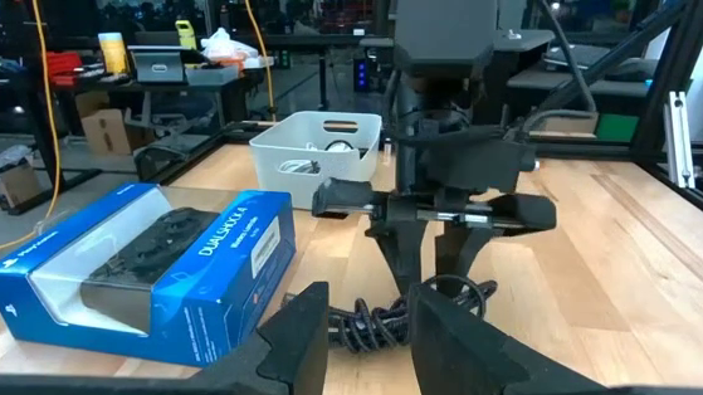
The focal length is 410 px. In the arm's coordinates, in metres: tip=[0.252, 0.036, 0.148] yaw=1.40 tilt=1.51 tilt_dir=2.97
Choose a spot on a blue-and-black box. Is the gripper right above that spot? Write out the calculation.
Blue-and-black box: at (140, 271)
Spot straight below the gripper: below the picture
Gap right in the picture ~ -0.155 m
Gap up in the picture ~ 0.177 m
Picture right, in the arm's axes = (cos(yaw), sin(yaw)) = (cos(1.40), sin(1.40)) = (0.170, 0.985)
Picture up, in the arm's axes = (-sin(yaw), cos(yaw)) = (-0.985, 0.170)
Move = gap right * picture right + gap up * picture up = -0.155 * (0.170, 0.985) + 0.177 * (-0.985, 0.170) = (-0.201, -0.123) m
New position = tip + move = (0.252, 0.036) + (-0.201, -0.123) = (0.051, -0.087) m
Distance to move = sqrt((-0.201)**2 + (-0.123)**2) = 0.236 m
Lined up (within 0.02 m)? 0.236 >= 0.02, so no
